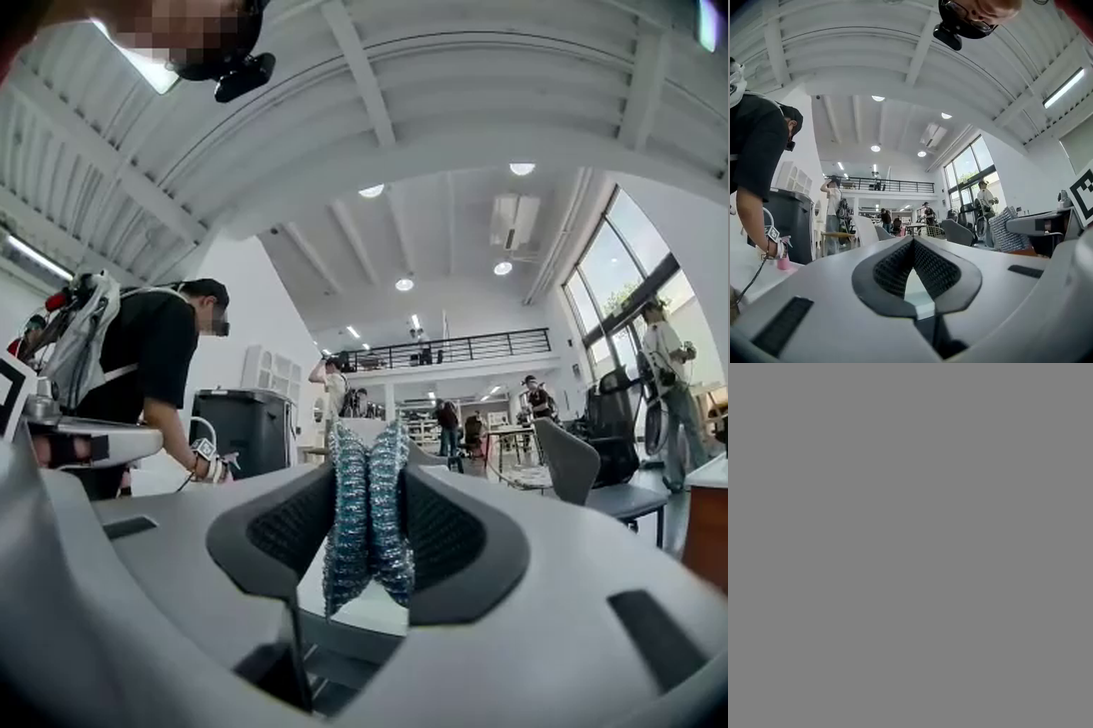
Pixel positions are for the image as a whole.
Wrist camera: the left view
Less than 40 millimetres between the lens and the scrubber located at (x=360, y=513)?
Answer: no
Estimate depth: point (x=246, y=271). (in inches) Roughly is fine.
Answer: 108 inches
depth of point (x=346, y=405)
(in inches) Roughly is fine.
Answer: 91 inches
